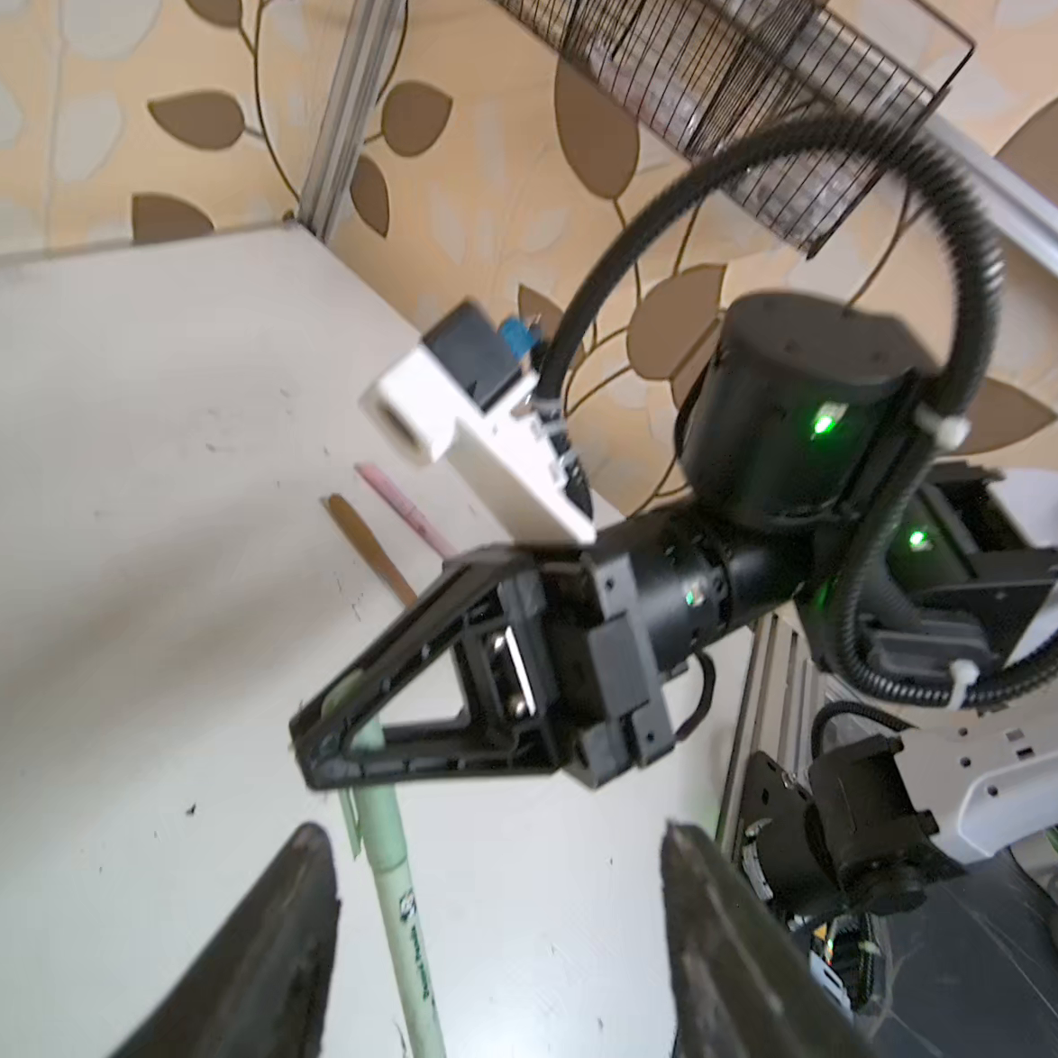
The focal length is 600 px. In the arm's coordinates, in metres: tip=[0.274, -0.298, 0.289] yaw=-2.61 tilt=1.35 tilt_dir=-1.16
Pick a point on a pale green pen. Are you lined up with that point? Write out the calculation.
Pale green pen: pixel (369, 804)
Where the gripper would land, going straight down: below the image
Error right in the image ≈ 0.005 m
Error up in the image ≈ 0.049 m
Image right, in the arm's axes = (cos(yaw), sin(yaw)) = (cos(-2.61), sin(-2.61)) = (-0.862, -0.507)
Image up, in the arm's axes = (-sin(yaw), cos(yaw)) = (0.507, -0.862)
Move = error right * image right + error up * image up = 0.005 * (-0.862, -0.507) + 0.049 * (0.507, -0.862) = (0.021, -0.045) m
New position = tip + move = (0.274, -0.298) + (0.021, -0.045) = (0.295, -0.343) m
Distance to move = sqrt(0.021^2 + (-0.045)^2) = 0.050 m
Lined up (within 0.02 m)? 0.050 >= 0.02, so no
